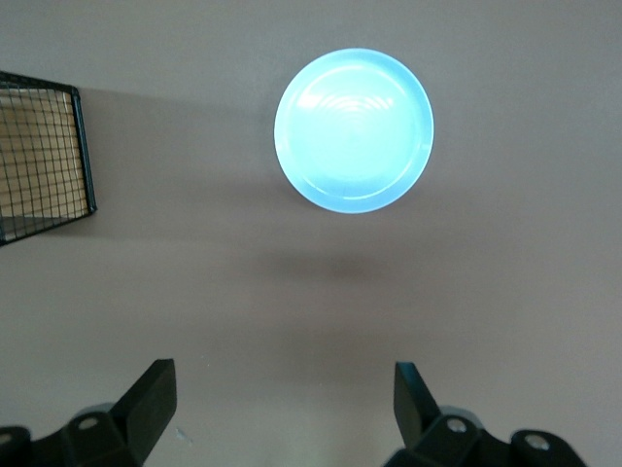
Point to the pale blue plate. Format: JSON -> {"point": [355, 129]}
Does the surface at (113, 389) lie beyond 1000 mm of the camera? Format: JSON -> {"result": false}
